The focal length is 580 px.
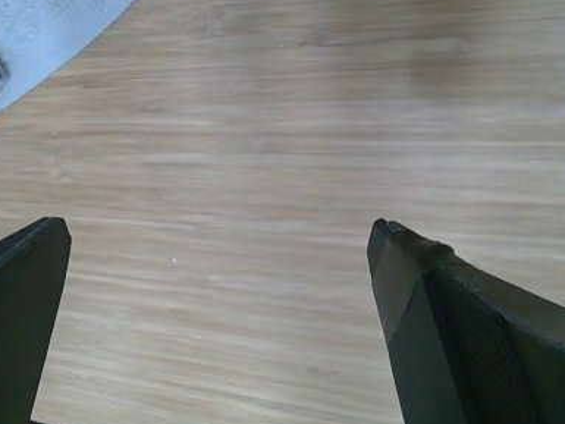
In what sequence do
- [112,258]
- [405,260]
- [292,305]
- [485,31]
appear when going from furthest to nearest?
[112,258], [292,305], [485,31], [405,260]

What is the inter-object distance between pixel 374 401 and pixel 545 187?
0.127 metres

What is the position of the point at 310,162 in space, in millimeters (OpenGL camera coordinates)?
(10, 19, -215)

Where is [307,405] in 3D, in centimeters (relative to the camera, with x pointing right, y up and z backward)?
(1.1, -9.2, -28.5)

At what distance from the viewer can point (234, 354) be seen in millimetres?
283

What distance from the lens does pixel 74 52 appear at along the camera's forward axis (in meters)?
0.220

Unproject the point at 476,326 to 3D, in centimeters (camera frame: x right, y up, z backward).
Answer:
(3.0, -1.8, -9.5)

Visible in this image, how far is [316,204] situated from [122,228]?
0.096m

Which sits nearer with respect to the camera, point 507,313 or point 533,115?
point 507,313

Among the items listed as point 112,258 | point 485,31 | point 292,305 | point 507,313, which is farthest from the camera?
point 112,258

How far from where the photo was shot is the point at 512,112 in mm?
184

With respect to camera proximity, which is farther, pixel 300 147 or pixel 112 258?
pixel 112 258

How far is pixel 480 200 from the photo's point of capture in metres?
0.203

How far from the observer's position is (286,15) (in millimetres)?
188

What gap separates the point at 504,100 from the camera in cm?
18.3

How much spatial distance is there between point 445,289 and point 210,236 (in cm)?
15.5

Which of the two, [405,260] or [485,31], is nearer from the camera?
[405,260]

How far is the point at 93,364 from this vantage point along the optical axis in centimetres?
32.5

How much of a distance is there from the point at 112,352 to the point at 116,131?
139 mm

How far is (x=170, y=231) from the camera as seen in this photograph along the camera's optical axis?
10.01 inches

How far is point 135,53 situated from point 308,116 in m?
0.071

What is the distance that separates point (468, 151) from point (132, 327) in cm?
19.0

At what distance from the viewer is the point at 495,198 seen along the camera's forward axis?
0.661 ft
